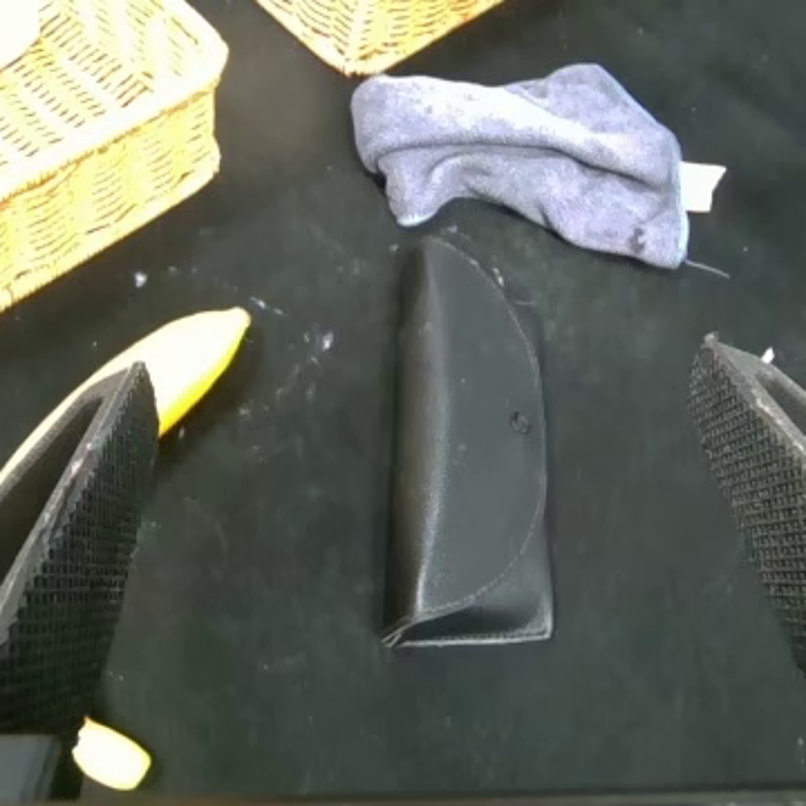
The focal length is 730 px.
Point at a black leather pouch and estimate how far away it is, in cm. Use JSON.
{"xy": [471, 578], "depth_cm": 26.7}
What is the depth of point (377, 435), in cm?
32.2
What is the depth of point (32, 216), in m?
0.291
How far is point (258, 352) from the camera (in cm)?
32.9
